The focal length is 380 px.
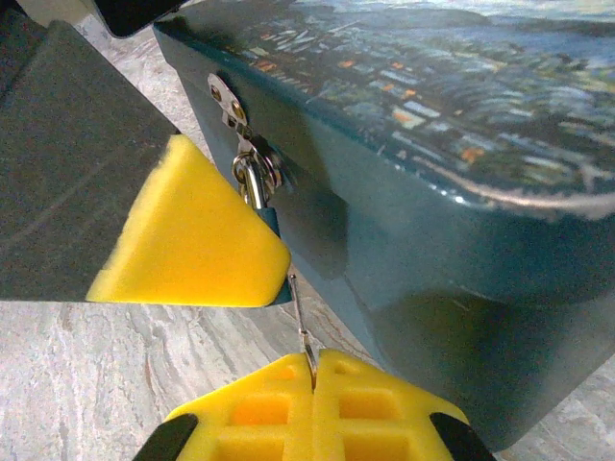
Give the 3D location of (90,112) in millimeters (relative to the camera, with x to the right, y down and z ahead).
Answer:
(-38, -21, 65)

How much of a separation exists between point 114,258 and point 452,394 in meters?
0.08

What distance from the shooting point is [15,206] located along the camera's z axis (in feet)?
0.20

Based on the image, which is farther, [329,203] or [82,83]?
[329,203]

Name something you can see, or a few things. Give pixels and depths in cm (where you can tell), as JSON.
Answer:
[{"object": "small teal padlock", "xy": [273, 226]}, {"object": "blue box", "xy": [452, 144], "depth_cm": 5.1}, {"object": "steel shackle", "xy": [251, 182], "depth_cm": 10.0}]

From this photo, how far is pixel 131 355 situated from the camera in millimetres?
206

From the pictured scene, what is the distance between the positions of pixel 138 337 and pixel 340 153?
0.19 meters

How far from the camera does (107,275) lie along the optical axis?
0.06 meters

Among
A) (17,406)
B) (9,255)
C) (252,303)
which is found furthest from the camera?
(17,406)

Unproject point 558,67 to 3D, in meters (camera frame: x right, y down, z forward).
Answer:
(0.040, -0.026, 0.060)

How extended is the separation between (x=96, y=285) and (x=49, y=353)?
0.741ft

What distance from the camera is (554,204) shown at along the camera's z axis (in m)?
0.04

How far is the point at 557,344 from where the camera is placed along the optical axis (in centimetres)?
6.8

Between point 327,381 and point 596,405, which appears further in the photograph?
point 596,405

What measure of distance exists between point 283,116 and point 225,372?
0.14 meters

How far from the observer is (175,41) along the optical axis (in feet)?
0.42

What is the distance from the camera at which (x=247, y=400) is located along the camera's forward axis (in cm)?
7.2

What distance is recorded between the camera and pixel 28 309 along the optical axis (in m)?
0.27
